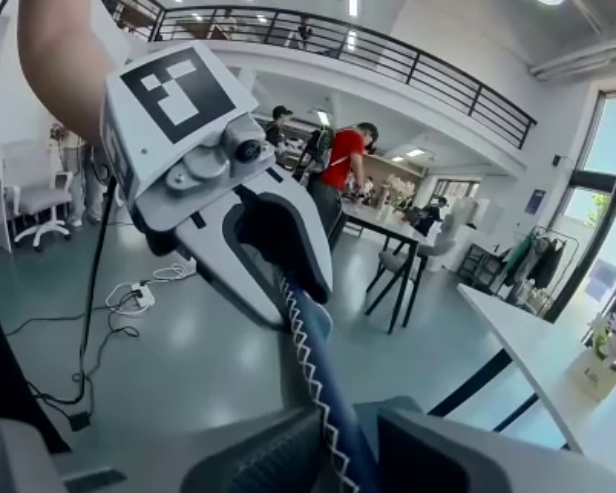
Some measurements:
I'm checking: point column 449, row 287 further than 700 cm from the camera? no
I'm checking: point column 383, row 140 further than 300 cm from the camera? yes
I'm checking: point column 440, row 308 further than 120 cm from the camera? yes
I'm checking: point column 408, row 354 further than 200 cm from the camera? no
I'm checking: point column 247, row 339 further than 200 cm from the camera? no
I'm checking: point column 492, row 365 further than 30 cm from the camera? yes
